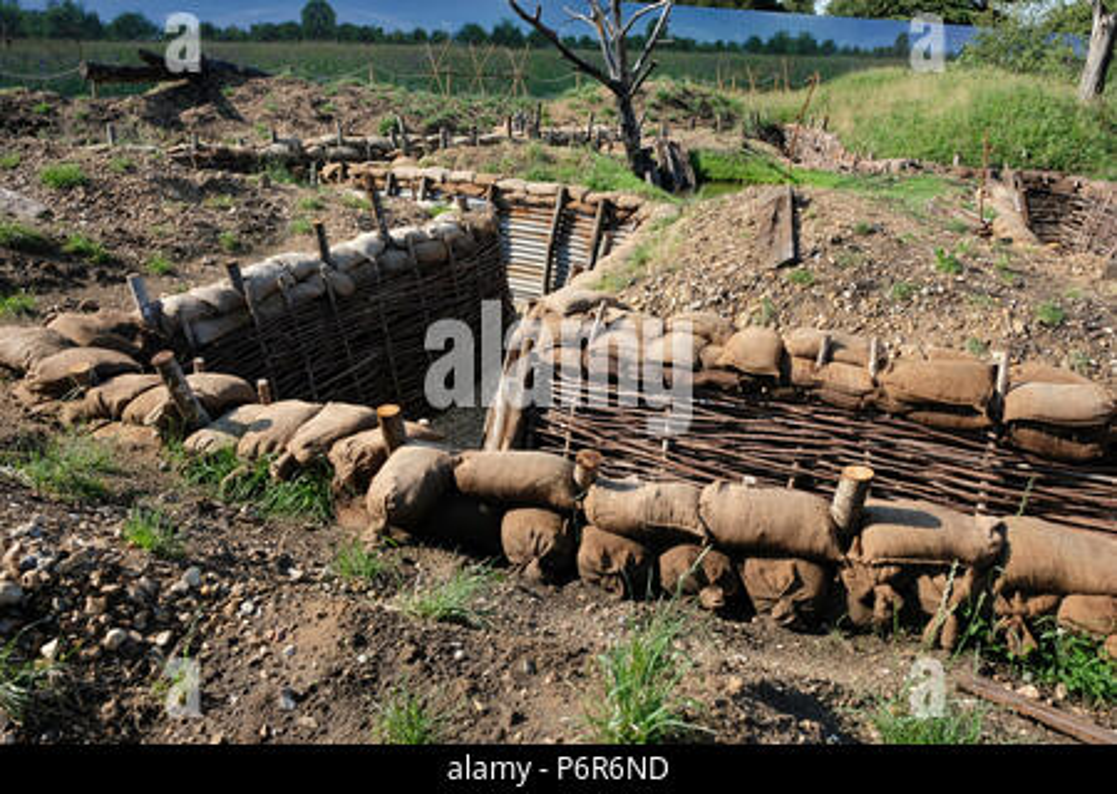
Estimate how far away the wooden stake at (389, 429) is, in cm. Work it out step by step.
Opposite edges: (382, 404), (394, 451)
True size ≈ 24.3 cm
Apparent size = √((394 − 382)² + (451 − 404)²) = 49 px
Focal length ≈ 710 px
Distance from the camera = focal length × true size ÷ apparent size = 710 × 24.3 ÷ 49 = 352.1 cm
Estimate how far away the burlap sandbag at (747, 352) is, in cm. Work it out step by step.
Opposite edges: (720, 351), (783, 351)
True size ≈ 33.1 cm
Apparent size = 783 − 720 = 63 px
Distance from the camera = focal length × true size ÷ apparent size = 710 × 33.1 ÷ 63 = 373.0 cm
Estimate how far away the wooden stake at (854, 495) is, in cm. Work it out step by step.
Opposite edges: (862, 464), (839, 531)
True size ≈ 29.8 cm
Apparent size = √((862 − 839)² + (531 − 464)²) = 71 px
Distance from the camera = focal length × true size ÷ apparent size = 710 × 29.8 ÷ 71 = 298.0 cm
